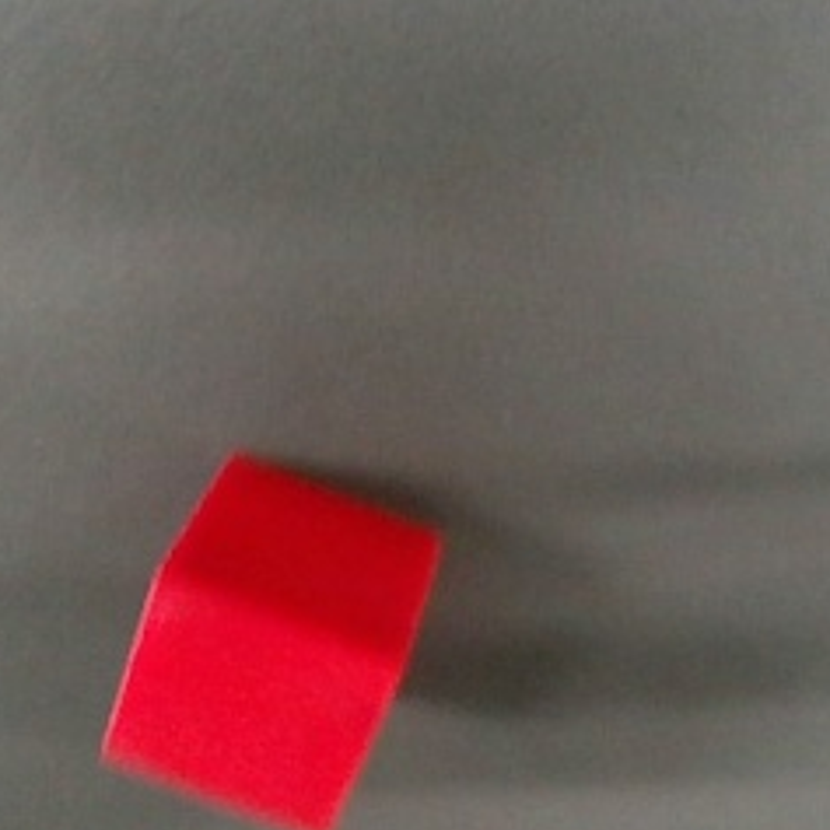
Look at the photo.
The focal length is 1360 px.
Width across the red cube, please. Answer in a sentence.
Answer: I'd estimate 0.035 m.
